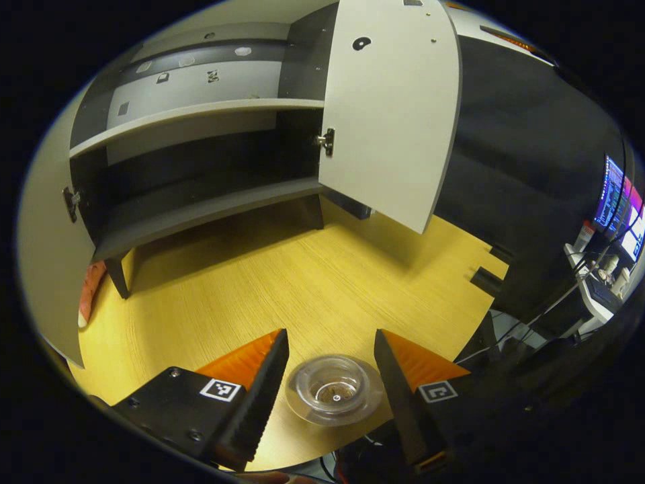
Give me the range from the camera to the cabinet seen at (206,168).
approx. 46.9 centimetres
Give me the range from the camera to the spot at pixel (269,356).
approx. 10.5 centimetres
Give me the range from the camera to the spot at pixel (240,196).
approx. 33.5 centimetres
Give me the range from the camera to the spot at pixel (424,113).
approx. 17.9 centimetres
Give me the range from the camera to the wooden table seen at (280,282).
approx. 32.0 centimetres
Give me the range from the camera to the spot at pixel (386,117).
approx. 22.2 centimetres
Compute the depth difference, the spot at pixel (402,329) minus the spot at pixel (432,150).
approx. 6.2 centimetres
